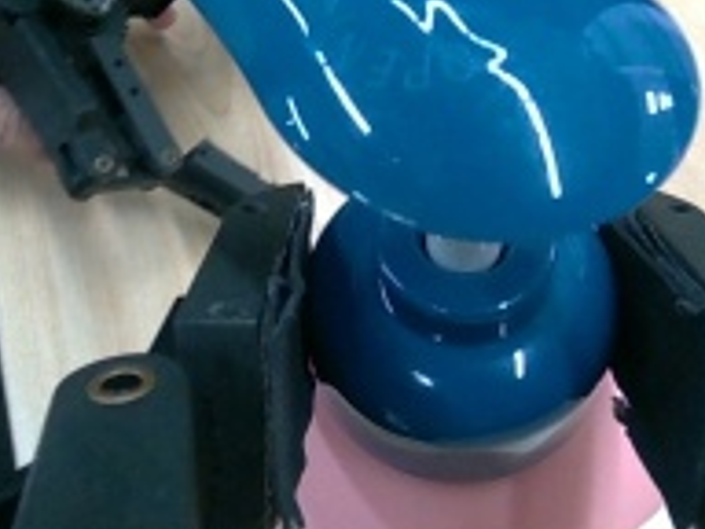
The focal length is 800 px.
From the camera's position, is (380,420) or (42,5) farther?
(42,5)

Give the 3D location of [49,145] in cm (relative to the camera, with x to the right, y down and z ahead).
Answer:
(-9.4, -3.7, 24.9)

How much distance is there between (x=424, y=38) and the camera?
0.182 ft

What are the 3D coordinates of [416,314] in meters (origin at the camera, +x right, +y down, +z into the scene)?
(0.006, 0.005, 0.077)

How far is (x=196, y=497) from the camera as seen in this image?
0.189ft

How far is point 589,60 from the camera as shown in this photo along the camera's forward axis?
0.056 m

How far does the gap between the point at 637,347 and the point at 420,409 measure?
26mm

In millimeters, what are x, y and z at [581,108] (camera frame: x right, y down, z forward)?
(16, -11, 55)

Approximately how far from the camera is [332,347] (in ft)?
0.281

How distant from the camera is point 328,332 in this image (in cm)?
8.6

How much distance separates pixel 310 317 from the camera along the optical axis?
89mm

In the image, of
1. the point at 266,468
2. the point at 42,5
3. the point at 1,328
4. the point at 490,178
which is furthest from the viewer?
the point at 1,328

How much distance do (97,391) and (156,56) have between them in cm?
30.0

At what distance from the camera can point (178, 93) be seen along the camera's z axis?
0.332 m

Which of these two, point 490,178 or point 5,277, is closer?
point 490,178

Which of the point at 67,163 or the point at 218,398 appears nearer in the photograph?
the point at 218,398

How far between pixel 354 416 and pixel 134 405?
0.028 m

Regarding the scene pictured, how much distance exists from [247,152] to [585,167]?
26.6 cm

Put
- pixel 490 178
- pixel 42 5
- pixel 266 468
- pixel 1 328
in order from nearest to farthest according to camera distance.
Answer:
pixel 490 178 → pixel 266 468 → pixel 42 5 → pixel 1 328

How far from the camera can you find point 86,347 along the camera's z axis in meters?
0.275

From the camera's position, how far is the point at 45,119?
24.6cm

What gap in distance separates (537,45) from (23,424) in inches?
9.79
